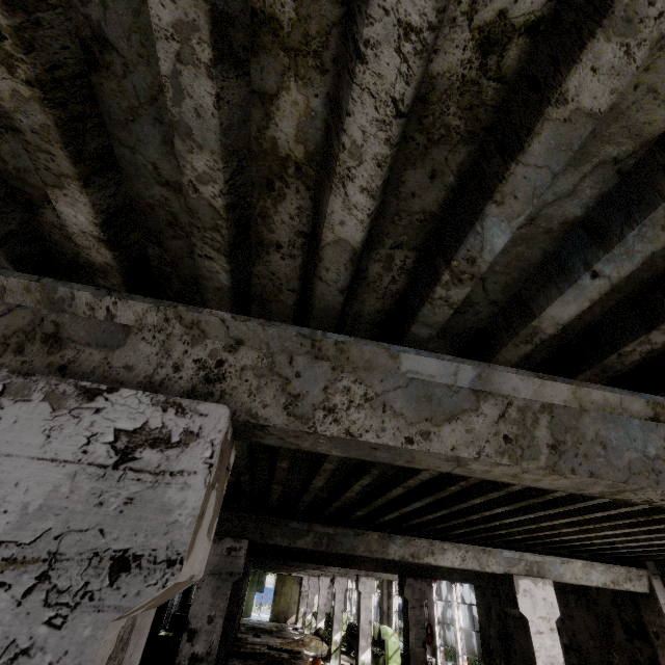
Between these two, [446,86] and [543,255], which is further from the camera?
[543,255]

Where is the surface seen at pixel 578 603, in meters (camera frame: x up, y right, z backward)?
(-7.03, 6.39, -8.64)

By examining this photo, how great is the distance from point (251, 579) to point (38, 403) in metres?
42.9

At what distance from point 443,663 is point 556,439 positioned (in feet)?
62.0

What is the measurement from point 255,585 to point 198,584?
37412 mm

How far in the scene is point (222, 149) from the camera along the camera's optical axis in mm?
1074

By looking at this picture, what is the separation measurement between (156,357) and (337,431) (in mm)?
830

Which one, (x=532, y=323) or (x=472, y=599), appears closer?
(x=532, y=323)

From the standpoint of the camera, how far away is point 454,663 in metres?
22.8

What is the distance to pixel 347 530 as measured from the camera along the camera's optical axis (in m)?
6.38

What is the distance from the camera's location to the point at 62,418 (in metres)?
1.14

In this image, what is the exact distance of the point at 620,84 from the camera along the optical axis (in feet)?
2.76

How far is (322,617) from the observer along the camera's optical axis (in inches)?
950

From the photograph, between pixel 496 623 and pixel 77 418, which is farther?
pixel 496 623

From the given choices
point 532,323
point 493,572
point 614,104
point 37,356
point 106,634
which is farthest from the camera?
point 493,572

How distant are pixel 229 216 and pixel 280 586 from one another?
1697 inches

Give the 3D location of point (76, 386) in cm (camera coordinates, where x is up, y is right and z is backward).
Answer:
(-20, -94, -122)

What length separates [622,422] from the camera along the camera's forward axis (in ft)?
5.37

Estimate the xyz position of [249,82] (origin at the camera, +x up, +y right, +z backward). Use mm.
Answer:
(790, -261, -1052)

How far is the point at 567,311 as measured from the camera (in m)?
1.49

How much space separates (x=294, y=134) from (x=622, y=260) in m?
1.30

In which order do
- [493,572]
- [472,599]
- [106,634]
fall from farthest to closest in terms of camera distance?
[472,599] → [493,572] → [106,634]

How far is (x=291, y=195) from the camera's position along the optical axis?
4.43ft
